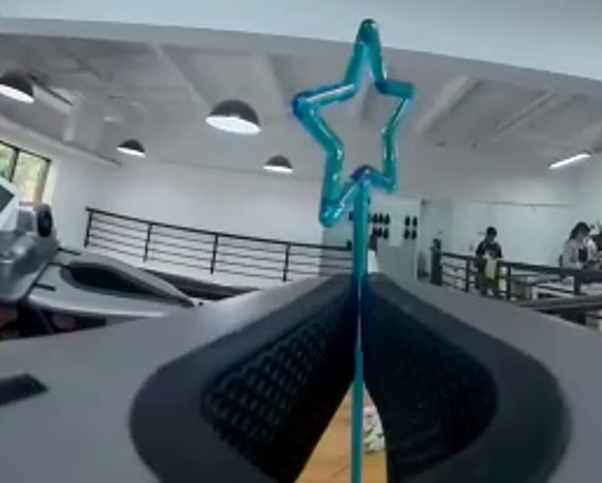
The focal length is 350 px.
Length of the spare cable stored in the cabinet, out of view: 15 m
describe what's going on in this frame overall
Two dark textured gripper fingers come together around a thin teal stick with an open star shape at its top. Behind it is a bright room with white walls, dome-shaped hanging lamps and dark metal railings. A couple of people are in the background on the right.

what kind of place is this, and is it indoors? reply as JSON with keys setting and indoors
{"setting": "large open room with white walls and railings", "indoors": true}

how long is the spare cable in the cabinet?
15 m

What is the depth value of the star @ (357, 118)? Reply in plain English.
Relative to the camera, the star @ (357, 118) sits at a depth of 6.55 meters.

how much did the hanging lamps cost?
I can't tell the price of the lamps from a photo.

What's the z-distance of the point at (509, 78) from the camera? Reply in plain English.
The distance from the camera to the point at (509, 78) is 1.54 meters.

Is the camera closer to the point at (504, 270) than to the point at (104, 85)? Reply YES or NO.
YES

